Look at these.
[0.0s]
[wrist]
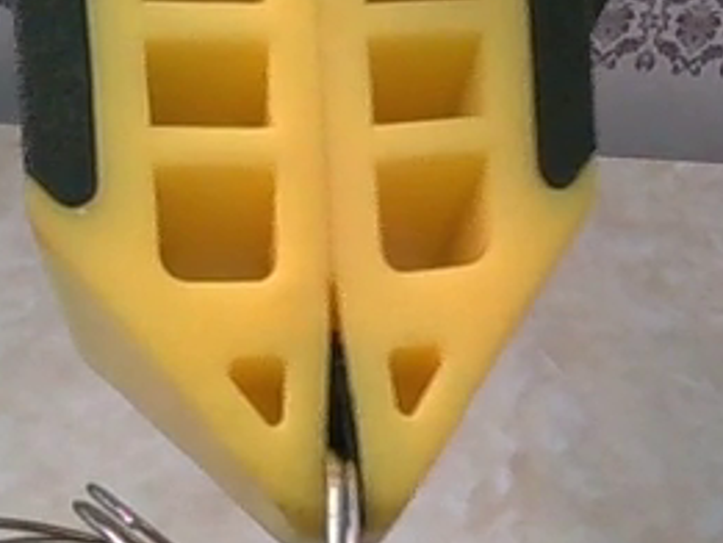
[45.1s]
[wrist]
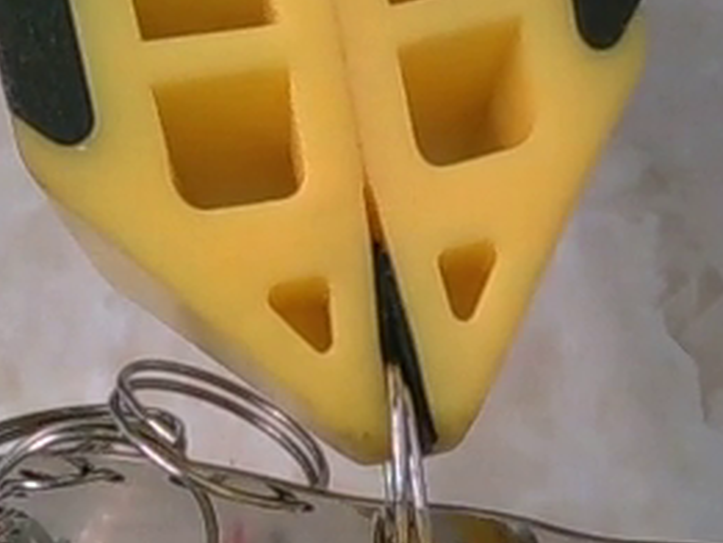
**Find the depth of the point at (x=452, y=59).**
3.6 inches, roughly.

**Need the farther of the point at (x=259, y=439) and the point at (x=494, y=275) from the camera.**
The point at (x=259, y=439), I'd say.

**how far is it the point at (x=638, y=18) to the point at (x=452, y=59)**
~0.6 inches

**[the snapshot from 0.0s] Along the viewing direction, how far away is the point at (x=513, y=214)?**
Roughly 3.9 inches.

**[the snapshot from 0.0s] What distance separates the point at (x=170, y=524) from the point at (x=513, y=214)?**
Around 12.1 inches.

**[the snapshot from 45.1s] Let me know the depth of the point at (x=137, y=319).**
11.7 inches from the camera.

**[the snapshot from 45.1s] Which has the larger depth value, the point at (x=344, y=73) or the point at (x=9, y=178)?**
The point at (x=9, y=178), it's more distant.

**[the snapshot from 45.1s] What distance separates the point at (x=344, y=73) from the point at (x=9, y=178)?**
approx 10.0 inches

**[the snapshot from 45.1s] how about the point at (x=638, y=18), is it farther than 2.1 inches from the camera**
Yep.

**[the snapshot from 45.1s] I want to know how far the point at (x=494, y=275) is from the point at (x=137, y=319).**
roughly 8.6 inches

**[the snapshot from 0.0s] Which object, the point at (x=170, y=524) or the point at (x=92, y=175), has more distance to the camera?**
My answer is the point at (x=170, y=524).

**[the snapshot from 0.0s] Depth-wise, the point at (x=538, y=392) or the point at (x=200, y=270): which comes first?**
I'd say the point at (x=200, y=270).

